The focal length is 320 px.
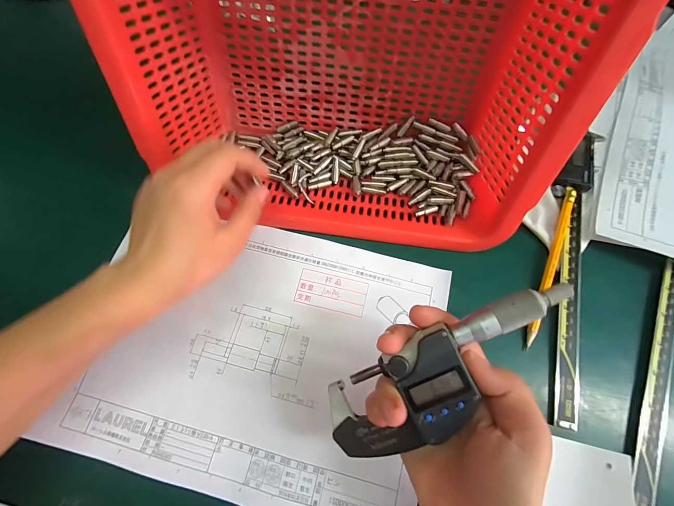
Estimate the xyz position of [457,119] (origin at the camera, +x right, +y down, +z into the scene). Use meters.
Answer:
(0.109, -0.121, 0.291)

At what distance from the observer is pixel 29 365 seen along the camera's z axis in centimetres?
18.3

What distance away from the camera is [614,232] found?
0.914 ft

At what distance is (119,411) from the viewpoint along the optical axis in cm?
24.9

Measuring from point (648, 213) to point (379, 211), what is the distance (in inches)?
9.31

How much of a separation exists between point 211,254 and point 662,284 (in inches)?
14.51

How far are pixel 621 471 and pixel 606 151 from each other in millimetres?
277

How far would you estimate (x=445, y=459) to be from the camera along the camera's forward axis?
0.598 feet

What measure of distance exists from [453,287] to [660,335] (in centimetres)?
16.6

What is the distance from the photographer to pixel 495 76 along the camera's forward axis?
0.847ft

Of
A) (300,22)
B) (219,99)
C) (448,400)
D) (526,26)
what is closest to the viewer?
(448,400)

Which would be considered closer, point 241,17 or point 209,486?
point 209,486

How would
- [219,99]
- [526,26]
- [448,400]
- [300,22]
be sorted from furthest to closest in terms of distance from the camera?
[219,99], [300,22], [526,26], [448,400]

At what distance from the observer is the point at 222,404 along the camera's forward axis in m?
0.251

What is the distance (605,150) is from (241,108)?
0.360 metres

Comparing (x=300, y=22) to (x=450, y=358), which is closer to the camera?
(x=450, y=358)

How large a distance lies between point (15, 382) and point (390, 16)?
1.126 ft

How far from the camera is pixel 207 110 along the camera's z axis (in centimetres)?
29.5

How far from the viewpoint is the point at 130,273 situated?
0.200 metres

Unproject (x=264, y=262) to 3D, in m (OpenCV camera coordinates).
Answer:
(-0.065, 0.009, 0.291)

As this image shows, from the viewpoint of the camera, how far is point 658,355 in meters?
0.256

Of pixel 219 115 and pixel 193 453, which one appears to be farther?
pixel 219 115

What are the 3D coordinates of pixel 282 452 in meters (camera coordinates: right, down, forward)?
(-0.041, 0.149, 0.239)
